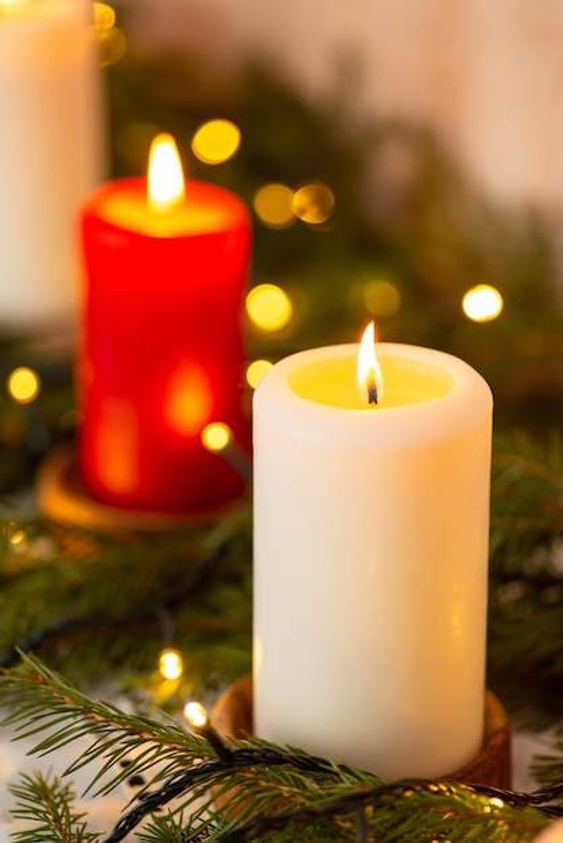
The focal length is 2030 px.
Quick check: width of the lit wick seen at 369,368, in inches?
about 0.2 inches
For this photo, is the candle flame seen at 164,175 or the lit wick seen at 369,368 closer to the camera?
the lit wick
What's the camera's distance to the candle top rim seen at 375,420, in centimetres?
about 56.6 centimetres
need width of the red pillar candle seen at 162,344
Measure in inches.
about 2.4 inches
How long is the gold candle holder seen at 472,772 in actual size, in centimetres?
about 9.2 centimetres
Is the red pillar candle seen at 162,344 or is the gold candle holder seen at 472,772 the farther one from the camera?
the red pillar candle
